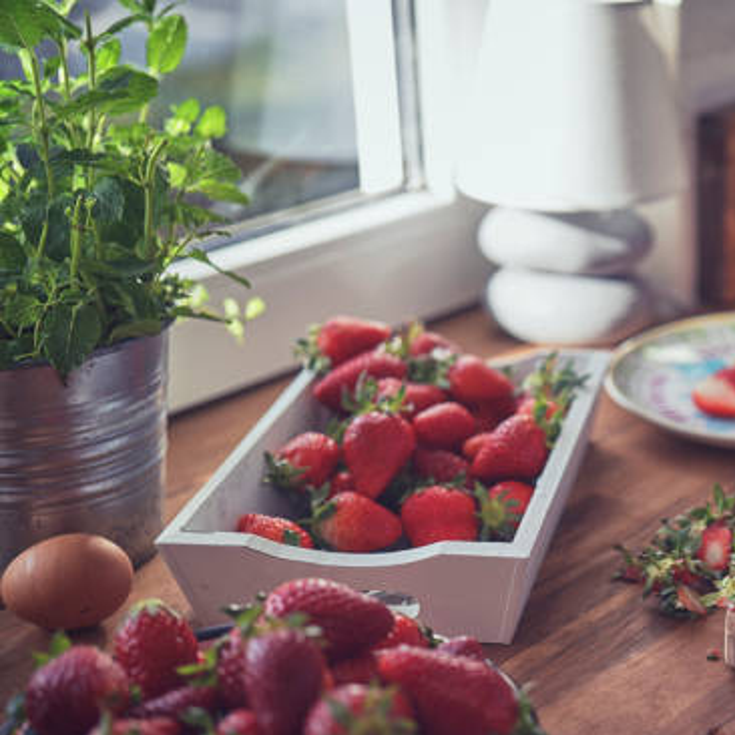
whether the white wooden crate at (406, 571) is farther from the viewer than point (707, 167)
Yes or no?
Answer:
no
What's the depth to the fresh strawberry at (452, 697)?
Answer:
79.0 cm
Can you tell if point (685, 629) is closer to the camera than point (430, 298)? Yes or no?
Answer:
yes
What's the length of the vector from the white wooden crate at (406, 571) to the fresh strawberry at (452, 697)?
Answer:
16.5 cm
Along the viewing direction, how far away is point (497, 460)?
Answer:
104.4 cm
